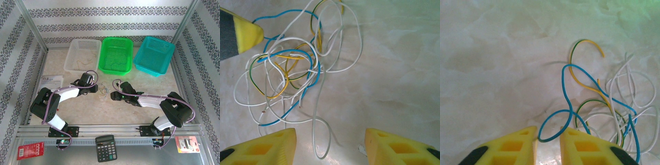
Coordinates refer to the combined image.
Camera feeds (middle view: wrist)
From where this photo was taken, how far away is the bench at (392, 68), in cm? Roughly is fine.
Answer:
12 cm
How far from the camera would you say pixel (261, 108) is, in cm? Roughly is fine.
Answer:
18 cm
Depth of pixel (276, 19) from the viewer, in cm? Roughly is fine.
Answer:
20 cm
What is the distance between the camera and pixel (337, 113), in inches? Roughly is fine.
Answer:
5 in
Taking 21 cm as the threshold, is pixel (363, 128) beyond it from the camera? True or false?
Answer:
false
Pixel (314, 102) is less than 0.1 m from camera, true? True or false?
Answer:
false
